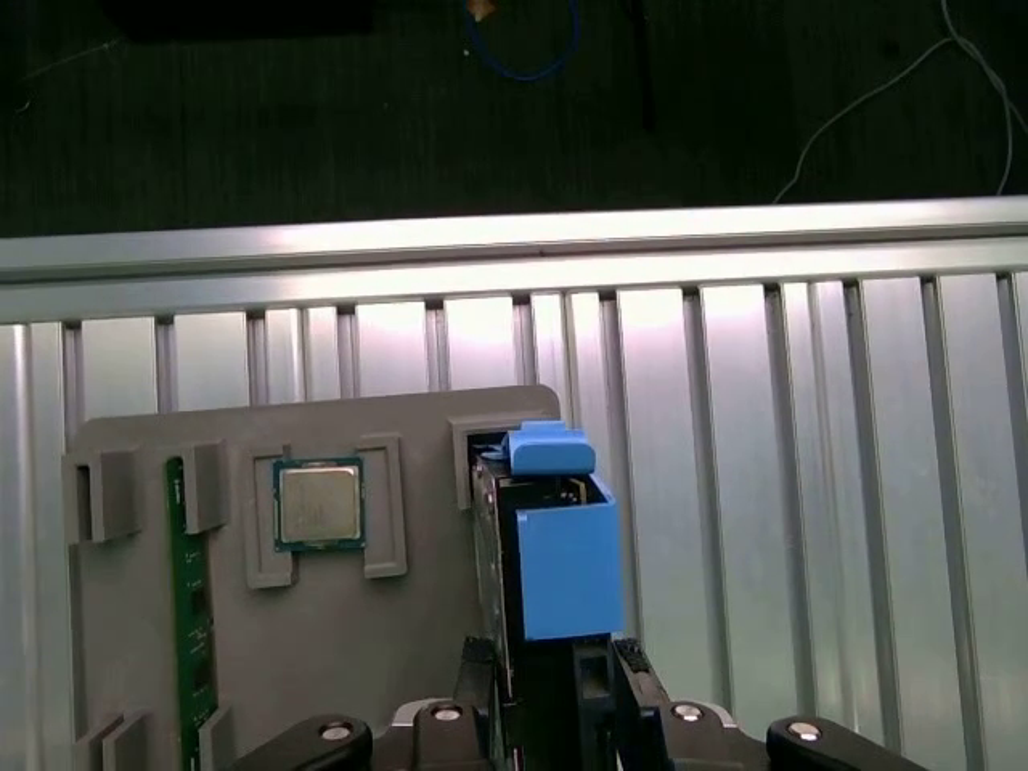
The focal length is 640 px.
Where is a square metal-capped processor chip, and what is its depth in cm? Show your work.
Location: (318, 490)
Edge pixels: (317, 460), (320, 550)
Span in the image = √((320 - 317)² + (550 - 460)²) = 90 px
Physical span ≈ 3.7 cm
Distance = focal length · physical span / span in the image = 640 · 3.7 / 90 = 26.3 cm
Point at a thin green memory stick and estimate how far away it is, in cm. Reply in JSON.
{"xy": [195, 622], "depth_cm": 25.1}
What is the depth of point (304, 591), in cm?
26.8
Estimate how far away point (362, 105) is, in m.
1.130
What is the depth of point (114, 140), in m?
1.090
